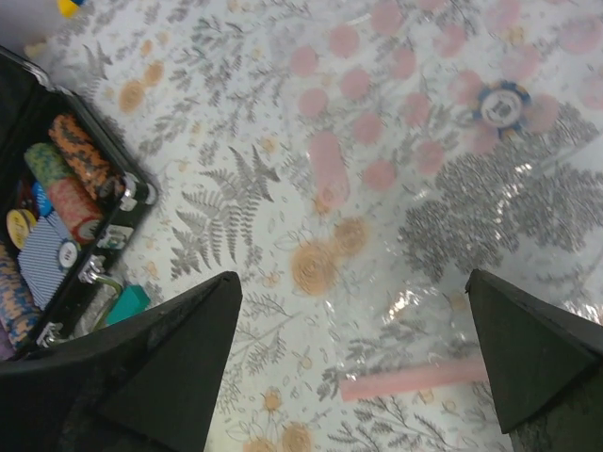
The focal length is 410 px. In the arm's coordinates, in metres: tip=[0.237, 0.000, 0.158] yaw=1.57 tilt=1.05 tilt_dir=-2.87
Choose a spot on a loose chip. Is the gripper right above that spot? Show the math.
Loose chip: pixel (502, 105)
Spot straight below the gripper: (450, 278)
Offset right in the image ~ 0.041 m
Offset up in the image ~ 0.122 m
Image right, in the arm's axes = (cos(yaw), sin(yaw)) = (cos(1.57), sin(1.57)) = (0.001, 1.000)
Image up, in the arm's axes = (-sin(yaw), cos(yaw)) = (-1.000, 0.001)
Move = offset right * image right + offset up * image up = 0.041 * (0.001, 1.000) + 0.122 * (-1.000, 0.001) = (-0.122, 0.041) m
Goal = tip + move = (0.237, 0.000) + (-0.122, 0.041) = (0.115, 0.041) m
Distance to move = sqrt((-0.122)**2 + 0.041**2) = 0.129 m
Lined up (within 0.02 m)? 0.129 >= 0.02, so no
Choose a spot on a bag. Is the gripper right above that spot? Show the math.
Bag: pixel (481, 188)
Spot straight below the gripper: (450, 278)
Offset right in the image ~ 0.024 m
Offset up in the image ~ 0.063 m
Image right, in the arm's axes = (cos(yaw), sin(yaw)) = (cos(1.57), sin(1.57)) = (0.001, 1.000)
Image up, in the arm's axes = (-sin(yaw), cos(yaw)) = (-1.000, 0.001)
Move = offset right * image right + offset up * image up = 0.024 * (0.001, 1.000) + 0.063 * (-1.000, 0.001) = (-0.063, 0.024) m
Goal = tip + move = (0.237, 0.000) + (-0.063, 0.024) = (0.174, 0.024) m
Distance to move = sqrt((-0.063)**2 + 0.024**2) = 0.067 m
Lined up (within 0.02 m)? 0.067 >= 0.02, so no
